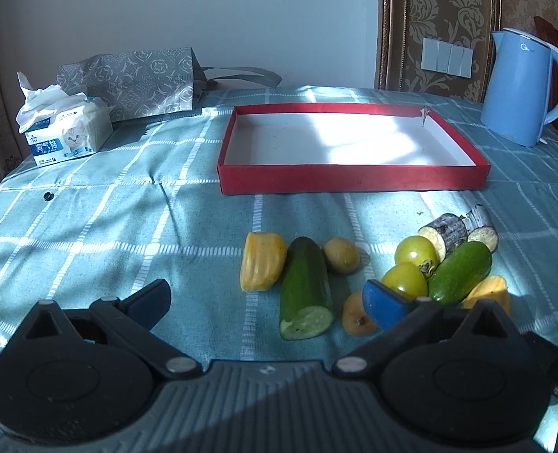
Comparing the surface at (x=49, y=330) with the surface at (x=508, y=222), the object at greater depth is the surface at (x=508, y=222).
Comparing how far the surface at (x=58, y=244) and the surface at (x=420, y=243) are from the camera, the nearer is the surface at (x=420, y=243).
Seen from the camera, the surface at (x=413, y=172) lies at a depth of twenty-seven centimetres.
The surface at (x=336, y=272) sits twenty-one centimetres from the camera.
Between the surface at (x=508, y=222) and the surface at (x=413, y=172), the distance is thirteen centimetres.
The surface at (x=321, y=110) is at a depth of forty-one centimetres.
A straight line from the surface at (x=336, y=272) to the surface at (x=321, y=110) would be twenty-nine centimetres long.
